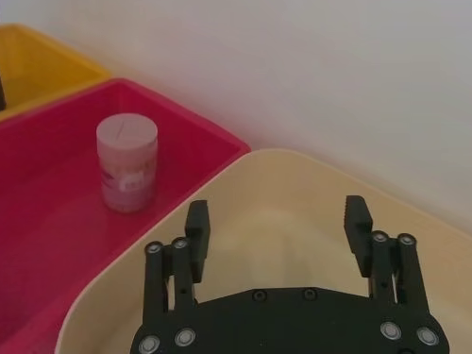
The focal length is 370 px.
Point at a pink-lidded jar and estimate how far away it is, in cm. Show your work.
Pixel: (126, 136)
Endpoints: (126, 113), (126, 211)
Size in the image = 211 - 113 = 98 px
Real size: about 8.9 cm
Distance = focal length * real size / size in the image = 370 * 8.9 / 98 = 33.6 cm
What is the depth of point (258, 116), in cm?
39.7
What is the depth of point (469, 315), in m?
0.318
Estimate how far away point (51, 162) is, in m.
0.365
